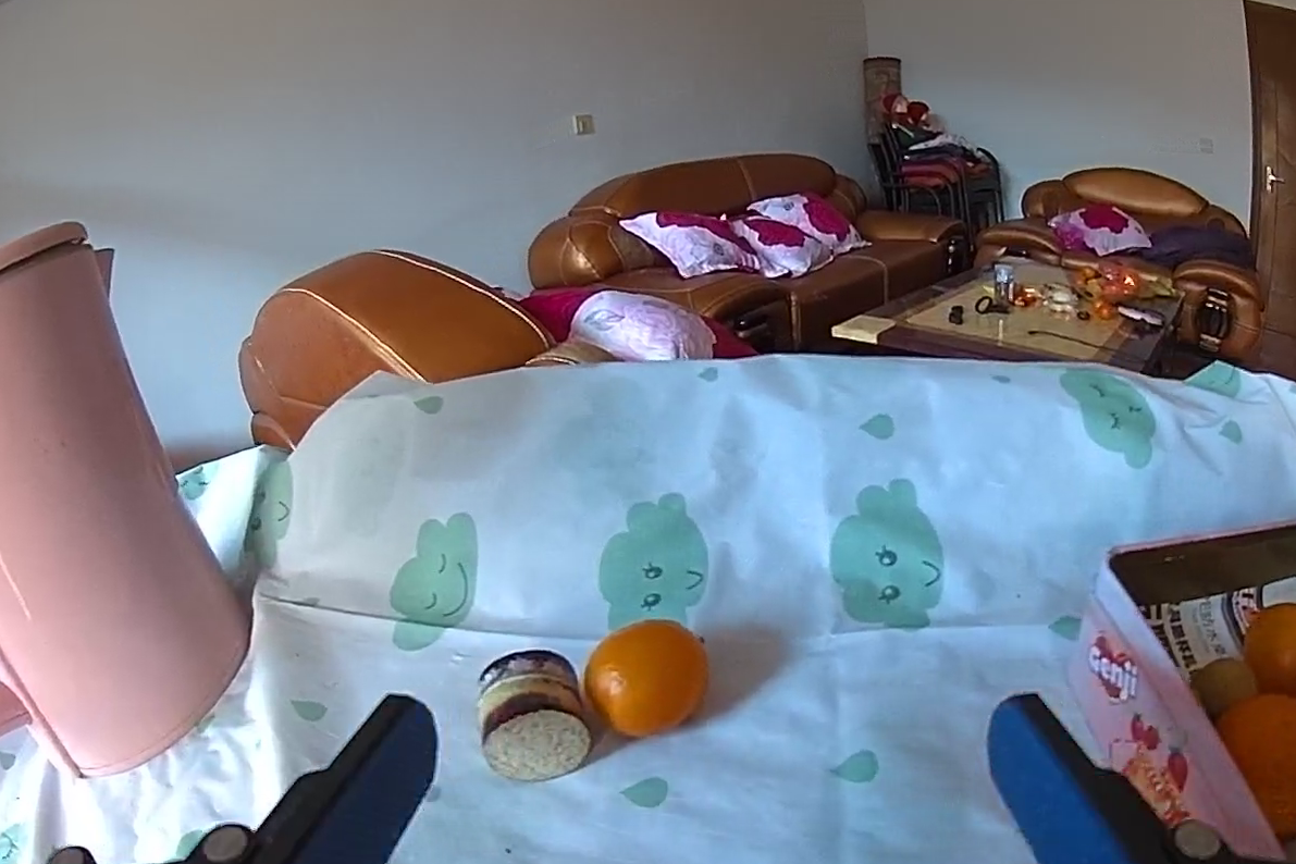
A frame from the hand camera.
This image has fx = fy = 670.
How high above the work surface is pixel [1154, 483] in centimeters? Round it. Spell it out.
Three centimetres

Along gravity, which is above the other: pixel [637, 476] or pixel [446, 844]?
Pixel [637, 476]

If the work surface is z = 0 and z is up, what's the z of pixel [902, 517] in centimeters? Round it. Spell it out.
Two centimetres

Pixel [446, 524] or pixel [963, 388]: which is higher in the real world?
Pixel [963, 388]

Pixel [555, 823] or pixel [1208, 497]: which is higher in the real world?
Pixel [1208, 497]

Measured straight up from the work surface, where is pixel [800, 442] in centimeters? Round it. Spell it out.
Four centimetres

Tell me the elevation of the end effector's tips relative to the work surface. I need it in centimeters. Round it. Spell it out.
Seven centimetres

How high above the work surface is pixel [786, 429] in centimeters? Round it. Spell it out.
Five centimetres

